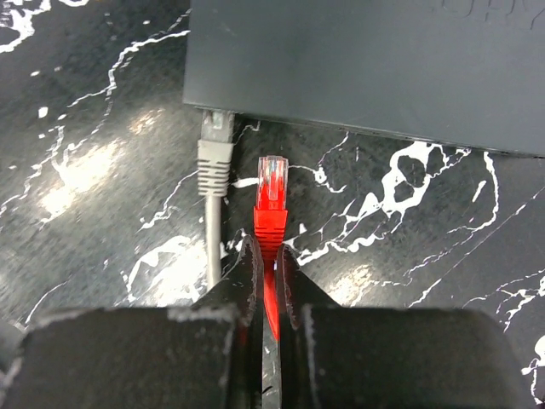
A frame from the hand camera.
range to point (66, 127) (m): 0.138
point (515, 280) depth from viewpoint (m): 0.169
the red plug at (272, 192) z-depth (m): 0.134
distance from camera to the grey plug at (215, 158) (m): 0.130
real distance the grey plug at (215, 158) to point (14, 230) (m): 0.096
point (143, 35) depth estimate (m): 0.135
point (14, 230) depth beyond point (300, 115) (m): 0.023
